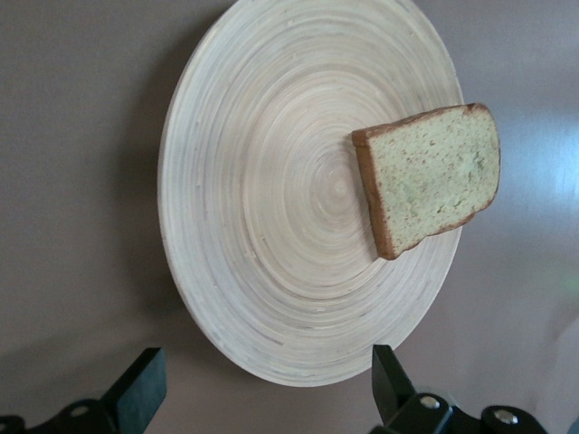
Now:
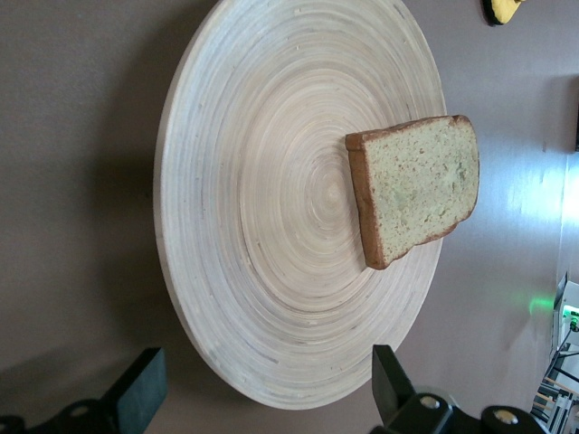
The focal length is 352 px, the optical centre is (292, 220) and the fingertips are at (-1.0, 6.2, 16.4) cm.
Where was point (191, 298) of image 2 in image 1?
[195, 289]
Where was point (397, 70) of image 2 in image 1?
[406, 63]
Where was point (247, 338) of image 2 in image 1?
[252, 323]
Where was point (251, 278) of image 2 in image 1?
[257, 269]
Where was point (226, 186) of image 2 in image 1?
[228, 190]
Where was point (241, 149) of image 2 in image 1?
[242, 155]
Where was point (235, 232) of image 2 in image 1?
[239, 230]
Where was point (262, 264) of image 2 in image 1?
[268, 257]
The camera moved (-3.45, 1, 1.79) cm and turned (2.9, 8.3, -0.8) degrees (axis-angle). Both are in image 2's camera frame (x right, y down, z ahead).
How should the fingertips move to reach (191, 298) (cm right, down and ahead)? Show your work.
Same point in image 1: (195, 289)
Lens distortion: small
With the camera's turn undone = (195, 289) rotated by (-2.9, -8.3, 0.8) degrees = (135, 310)
Disparity in x = 135 − 191 = -56 px
Pixels from centre = 135 − 292 = -157 px
Depth = (focal length × move right − pixels from centre × move ahead) ÷ disparity = (352 × (-3.45) − (-157) × 1.79) ÷ (-56) = (-1214.4 − (-281.03)) ÷ (-56) = -933.37 ÷ (-56) = 16.7 cm
Right of the camera = (x − centre x) × depth ÷ focal length = (191 − 292) × 16.7 ÷ 352 = -4.8 cm
Down from the camera = (y − centre y) × depth ÷ focal length = (298 − 220) × 16.7 ÷ 352 = 3.7 cm
Offset = (right, down, depth) − fingertips = (-4.8, 3.7, 16.7) − (-1.0, 6.2, 16.4) = (-3.8, -2.5, 0.3) cm
Between the fingers? no
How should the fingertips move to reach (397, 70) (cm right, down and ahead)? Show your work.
Same point in image 1: (406, 63)
Lens distortion: small
With the camera's turn undone = (406, 63) rotated by (-2.9, -8.3, 0.8) degrees = (352, 90)
Disparity in x = 352 − 397 = -45 px
Pixels from centre = 352 − 292 = 60 px
Depth = (focal length × move right − pixels from centre × move ahead) ÷ disparity = (352 × (-3.45) − 60 × 1.79) ÷ (-45) = (-1214.4 − 107.4) ÷ (-45) = -1321.8 ÷ (-45) = 29.4 cm
Right of the camera = (x − centre x) × depth ÷ focal length = (397 − 292) × 29.4 ÷ 352 = 8.8 cm
Down from the camera = (y − centre y) × depth ÷ focal length = (70 − 220) × 29.4 ÷ 352 = -12.5 cm
Offset = (right, down, depth) − fingertips = (8.8, -12.5, 29.4) − (-1.0, 6.2, 16.4) = (9.8, -18.7, 13.0) cm
Between the fingers? no
